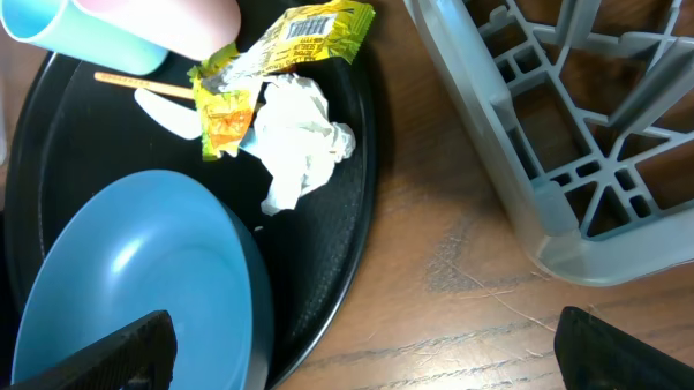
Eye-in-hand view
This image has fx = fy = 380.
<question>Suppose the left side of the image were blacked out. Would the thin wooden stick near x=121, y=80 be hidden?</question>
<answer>yes</answer>
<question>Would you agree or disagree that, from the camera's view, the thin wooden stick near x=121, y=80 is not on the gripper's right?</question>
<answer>agree</answer>
